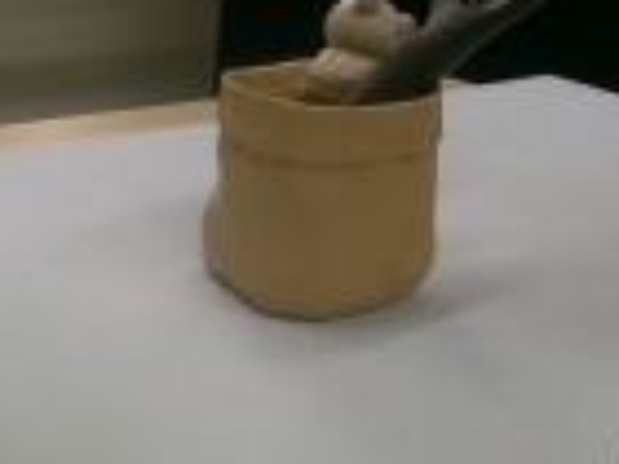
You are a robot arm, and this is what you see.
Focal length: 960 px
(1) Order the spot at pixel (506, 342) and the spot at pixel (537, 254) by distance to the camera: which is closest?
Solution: the spot at pixel (506, 342)
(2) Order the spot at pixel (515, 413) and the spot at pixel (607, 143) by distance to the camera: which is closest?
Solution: the spot at pixel (515, 413)
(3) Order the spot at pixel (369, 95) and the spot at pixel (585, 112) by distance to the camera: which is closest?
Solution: the spot at pixel (369, 95)
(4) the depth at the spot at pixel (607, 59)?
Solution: 1163 millimeters
